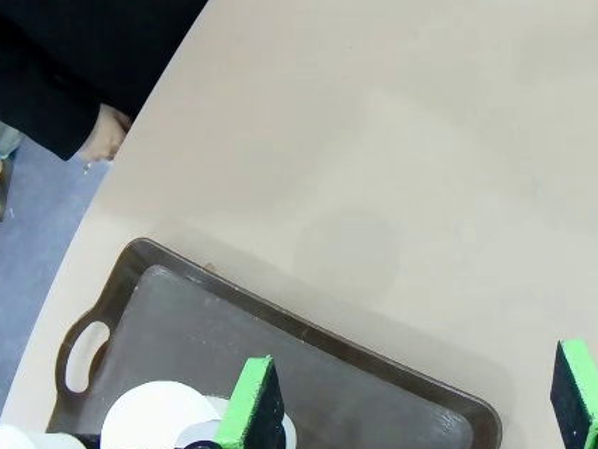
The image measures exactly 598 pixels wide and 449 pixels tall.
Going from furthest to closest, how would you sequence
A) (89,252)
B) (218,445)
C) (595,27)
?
(89,252) > (595,27) > (218,445)

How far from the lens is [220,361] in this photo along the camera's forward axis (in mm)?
459

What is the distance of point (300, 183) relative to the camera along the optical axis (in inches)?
19.06

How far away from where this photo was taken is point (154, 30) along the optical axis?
1.988 feet

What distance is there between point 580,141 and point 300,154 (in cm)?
26.5

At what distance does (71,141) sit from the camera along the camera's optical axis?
631 millimetres

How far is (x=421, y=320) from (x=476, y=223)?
0.095m

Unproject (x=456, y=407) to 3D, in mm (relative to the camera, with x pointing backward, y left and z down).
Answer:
(-371, -122, 145)

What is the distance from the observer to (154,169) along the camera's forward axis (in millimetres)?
548

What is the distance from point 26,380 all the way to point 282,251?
36.2 centimetres

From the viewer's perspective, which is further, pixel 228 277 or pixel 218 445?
pixel 228 277

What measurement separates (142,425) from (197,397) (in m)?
0.039

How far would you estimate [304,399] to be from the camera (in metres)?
0.423

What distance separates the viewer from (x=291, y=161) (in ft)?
1.621

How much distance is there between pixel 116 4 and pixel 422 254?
0.459 m

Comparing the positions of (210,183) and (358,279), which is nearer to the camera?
(358,279)

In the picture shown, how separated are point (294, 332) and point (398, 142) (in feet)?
0.645

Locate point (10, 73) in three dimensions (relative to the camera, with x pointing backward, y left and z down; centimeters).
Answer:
(-54.1, 35.9, -18.0)

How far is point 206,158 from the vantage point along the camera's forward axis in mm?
529

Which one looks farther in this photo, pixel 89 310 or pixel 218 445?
pixel 89 310

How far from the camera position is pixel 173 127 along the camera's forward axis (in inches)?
21.89

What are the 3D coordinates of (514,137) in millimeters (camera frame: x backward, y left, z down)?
(-425, -193, -78)

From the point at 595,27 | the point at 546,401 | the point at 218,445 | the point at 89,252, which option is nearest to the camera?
the point at 218,445
